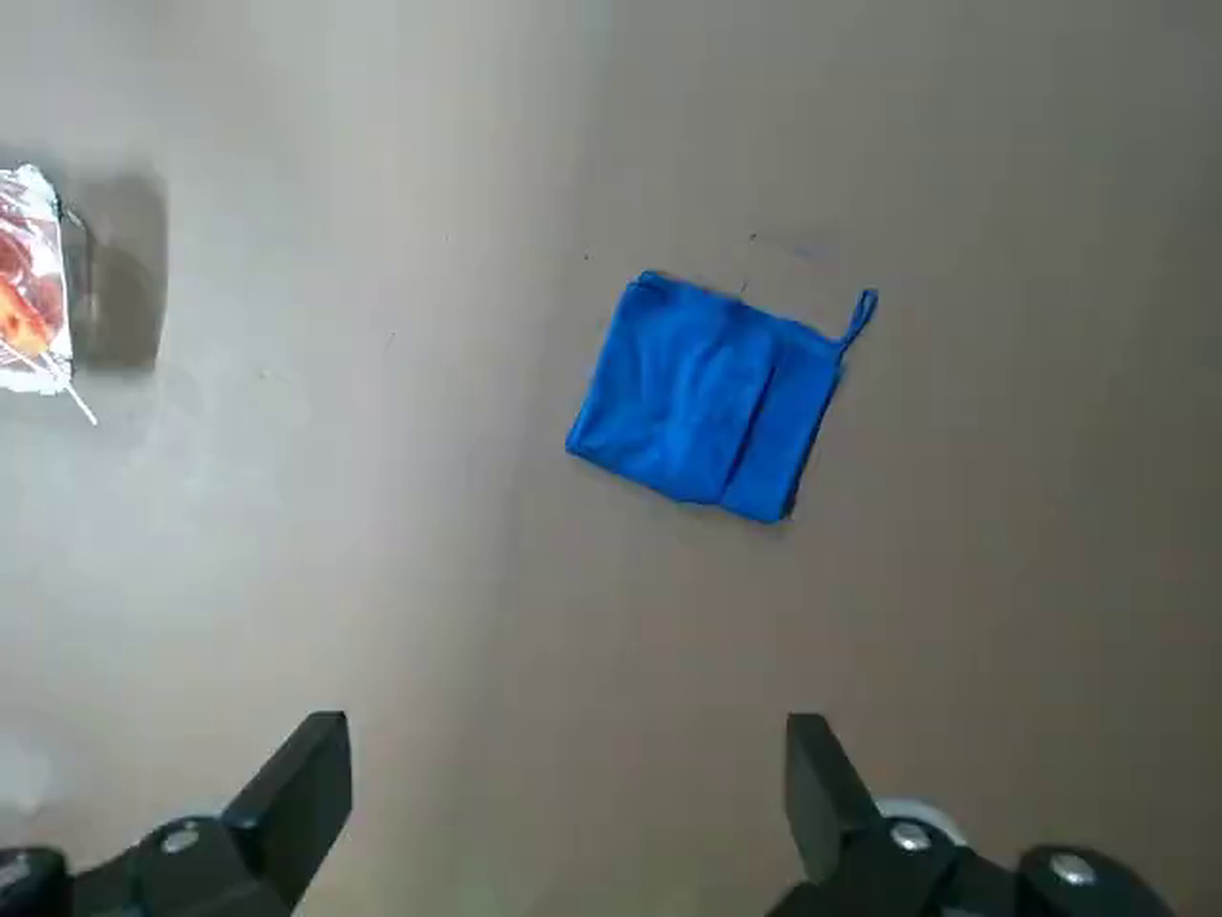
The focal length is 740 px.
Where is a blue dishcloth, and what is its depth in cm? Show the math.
Pixel: (711, 390)
Endpoints: (609, 328), (822, 413)
Apparent size = √((822 − 609)² + (413 − 328)²) = 229 px
Real size ≈ 17.0 cm
Depth = focal length × real size / apparent size = 740 × 17.0 / 229 = 54.9 cm
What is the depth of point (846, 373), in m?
0.549
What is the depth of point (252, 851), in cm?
10.4
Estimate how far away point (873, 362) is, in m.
0.547
